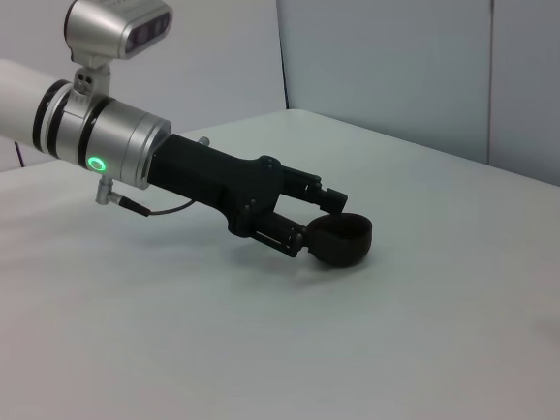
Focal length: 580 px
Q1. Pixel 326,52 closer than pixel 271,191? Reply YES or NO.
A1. NO

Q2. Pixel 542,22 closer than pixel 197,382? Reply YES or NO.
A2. NO

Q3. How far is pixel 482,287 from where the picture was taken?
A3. 408 mm, roughly.

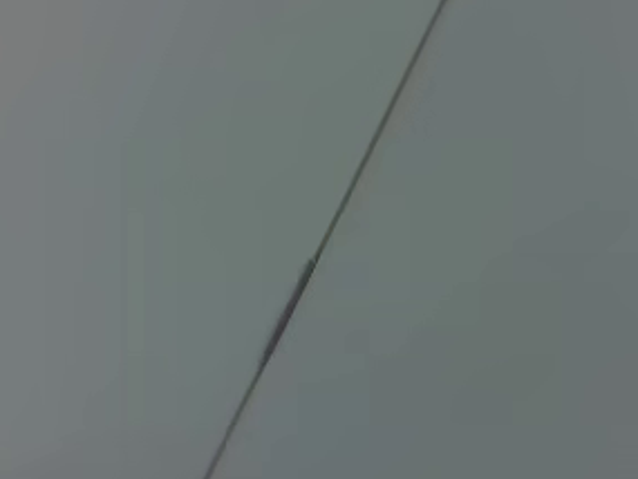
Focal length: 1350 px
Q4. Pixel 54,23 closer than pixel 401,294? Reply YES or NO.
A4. NO

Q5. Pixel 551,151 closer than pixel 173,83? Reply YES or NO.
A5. YES

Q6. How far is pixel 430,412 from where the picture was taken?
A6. 486 mm, roughly.

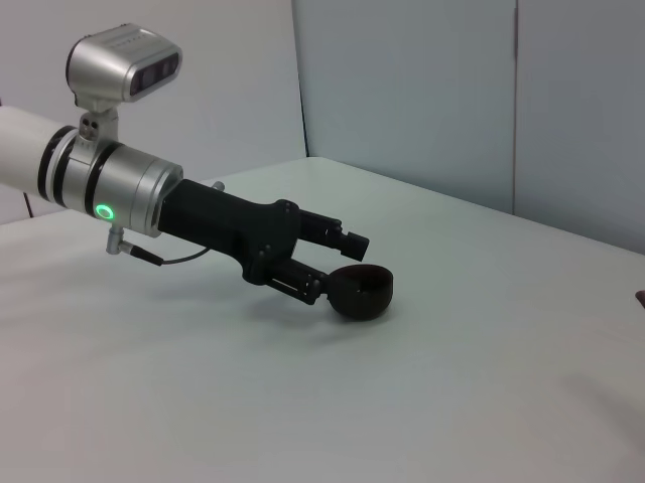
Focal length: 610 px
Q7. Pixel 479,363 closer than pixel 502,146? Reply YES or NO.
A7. YES

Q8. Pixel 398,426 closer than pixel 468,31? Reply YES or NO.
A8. YES

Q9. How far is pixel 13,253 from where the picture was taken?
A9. 657 mm, roughly.

